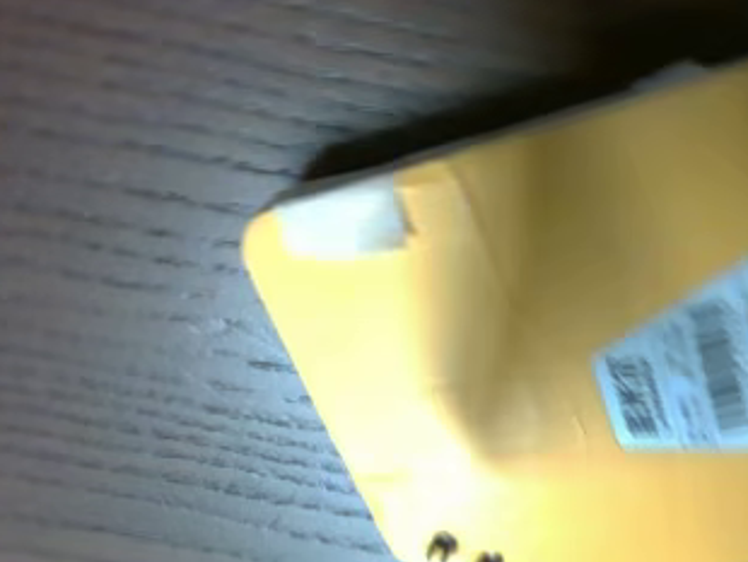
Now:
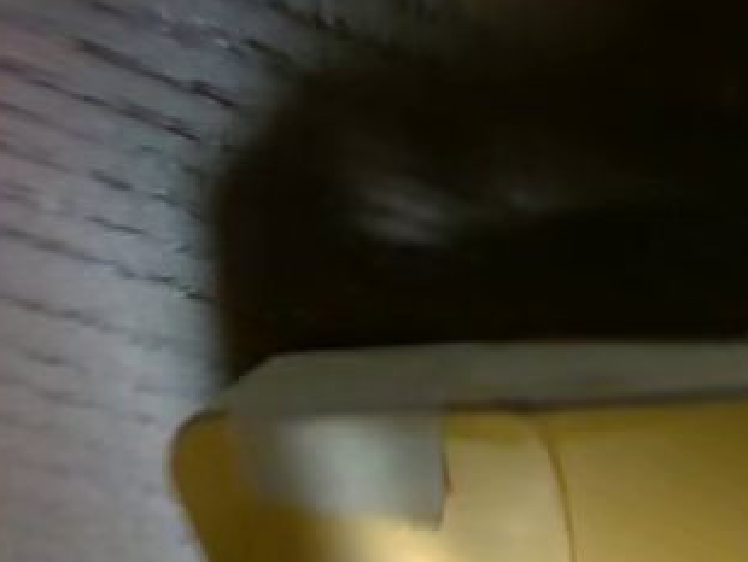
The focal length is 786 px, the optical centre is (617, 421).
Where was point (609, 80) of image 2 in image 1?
out of view
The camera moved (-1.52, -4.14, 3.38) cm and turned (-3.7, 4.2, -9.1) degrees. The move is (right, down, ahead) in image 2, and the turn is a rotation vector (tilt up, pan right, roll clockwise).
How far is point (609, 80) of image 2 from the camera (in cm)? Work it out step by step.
Same point in image 1: out of view, so can't triangulate
Depth ≈ 6.1 cm
